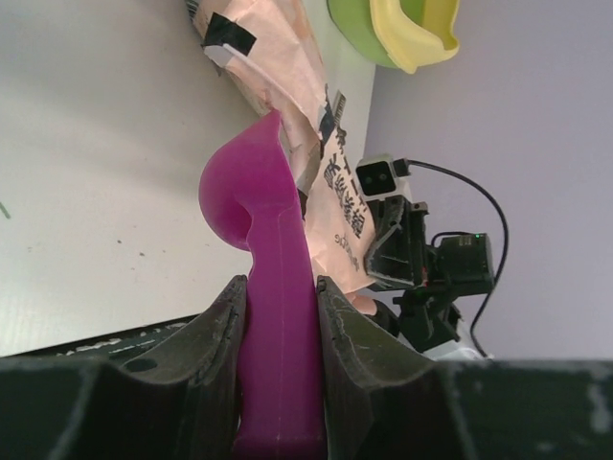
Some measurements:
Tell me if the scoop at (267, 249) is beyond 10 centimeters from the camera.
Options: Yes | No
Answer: Yes
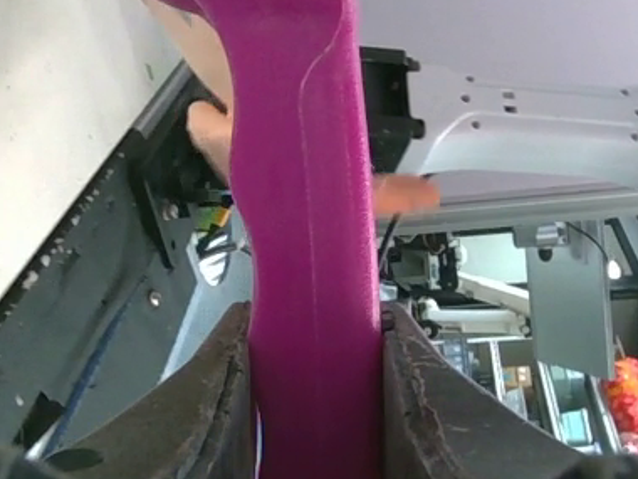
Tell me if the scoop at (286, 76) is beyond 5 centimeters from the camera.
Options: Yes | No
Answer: Yes
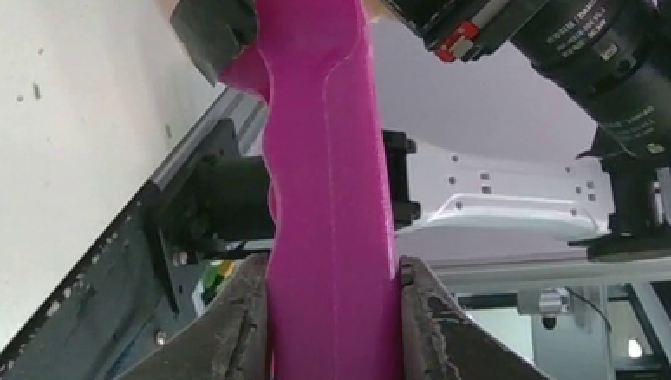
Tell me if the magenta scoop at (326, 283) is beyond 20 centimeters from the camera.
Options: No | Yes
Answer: No
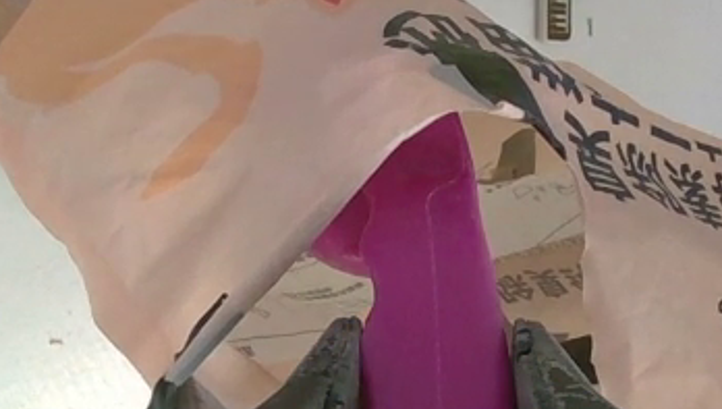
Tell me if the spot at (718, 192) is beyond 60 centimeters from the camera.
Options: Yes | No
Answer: No
